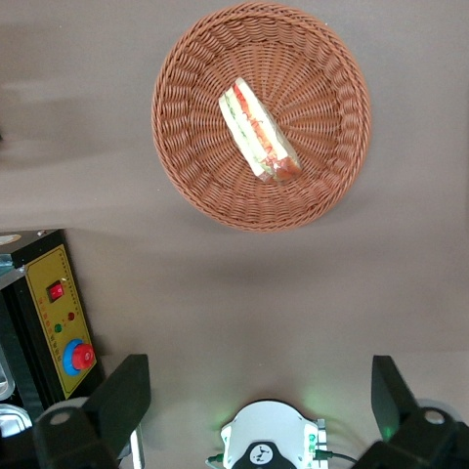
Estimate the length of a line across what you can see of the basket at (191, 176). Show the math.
Real span: about 28.9 cm
Edge pixels: (151, 116), (369, 116)
Span in the image = 369 - 151 = 218 px
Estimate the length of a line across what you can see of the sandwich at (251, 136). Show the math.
Real span: about 5.6 cm
Edge pixels: (237, 146), (275, 121)
Span in the image = sqrt((275 - 237)^2 + (146 - 121)^2) = 45 px
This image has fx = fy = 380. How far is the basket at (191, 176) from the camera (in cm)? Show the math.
Depth = focal length * real span / span in the image = 380 * 28.9 / 218 = 50.4 cm
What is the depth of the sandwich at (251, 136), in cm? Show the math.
Depth = focal length * real span / span in the image = 380 * 5.6 / 45 = 47.3 cm
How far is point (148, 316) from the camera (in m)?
0.668
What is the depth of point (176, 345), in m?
0.686
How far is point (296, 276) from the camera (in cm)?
63.4
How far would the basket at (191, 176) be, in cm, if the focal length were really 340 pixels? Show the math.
Depth = focal length * real span / span in the image = 340 * 28.9 / 218 = 45.1 cm
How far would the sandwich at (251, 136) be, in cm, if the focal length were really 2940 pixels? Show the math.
Depth = focal length * real span / span in the image = 2940 * 5.6 / 45 = 365.9 cm
